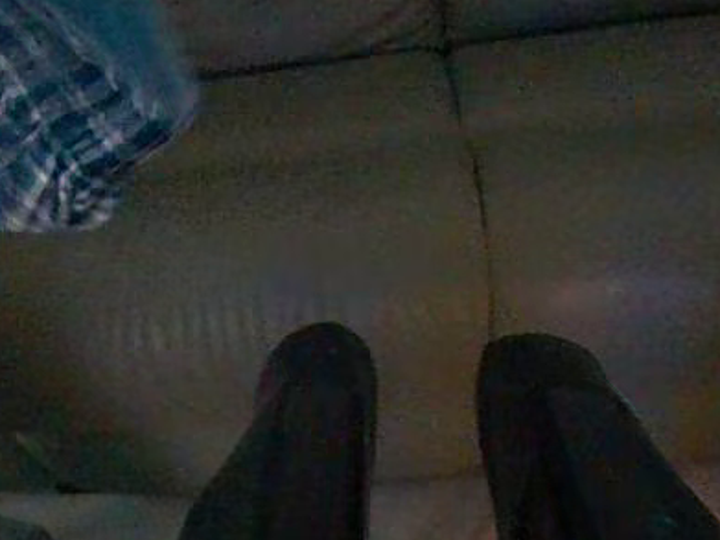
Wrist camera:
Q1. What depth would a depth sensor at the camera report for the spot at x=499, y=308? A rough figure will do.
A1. 64 centimetres

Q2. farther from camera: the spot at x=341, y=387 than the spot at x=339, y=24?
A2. no

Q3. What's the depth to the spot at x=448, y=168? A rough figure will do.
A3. 70 centimetres

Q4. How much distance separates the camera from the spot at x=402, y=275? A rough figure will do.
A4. 64 centimetres

